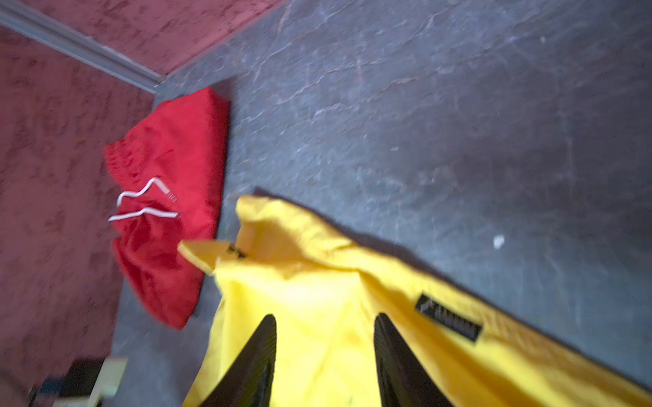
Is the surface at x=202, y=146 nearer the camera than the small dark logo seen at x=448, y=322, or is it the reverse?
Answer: The small dark logo seen at x=448, y=322
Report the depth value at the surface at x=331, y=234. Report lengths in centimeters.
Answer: 21.4 centimeters
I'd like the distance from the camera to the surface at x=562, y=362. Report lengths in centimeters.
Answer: 12.4 centimeters
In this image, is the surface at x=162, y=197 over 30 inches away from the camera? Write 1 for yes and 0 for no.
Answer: 0
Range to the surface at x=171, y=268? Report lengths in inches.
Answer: 12.3 inches
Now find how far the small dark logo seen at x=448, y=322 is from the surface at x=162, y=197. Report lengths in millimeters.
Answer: 443 millimeters
